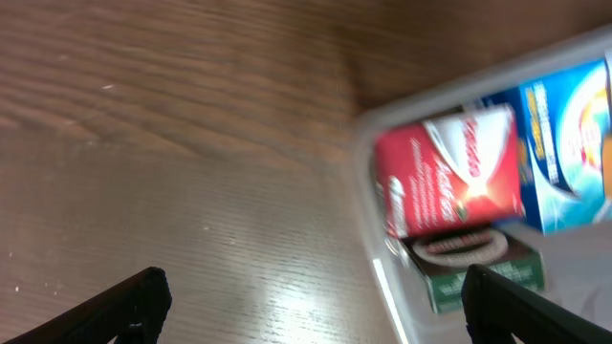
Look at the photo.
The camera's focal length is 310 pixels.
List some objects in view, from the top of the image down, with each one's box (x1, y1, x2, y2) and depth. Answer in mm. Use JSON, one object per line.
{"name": "white plastic bin", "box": [353, 27, 612, 344], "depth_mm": 234}
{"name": "blue box", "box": [483, 59, 611, 234], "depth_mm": 194}
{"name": "red box", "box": [375, 106, 522, 238], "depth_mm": 193}
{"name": "dark green box", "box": [403, 228, 545, 313], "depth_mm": 183}

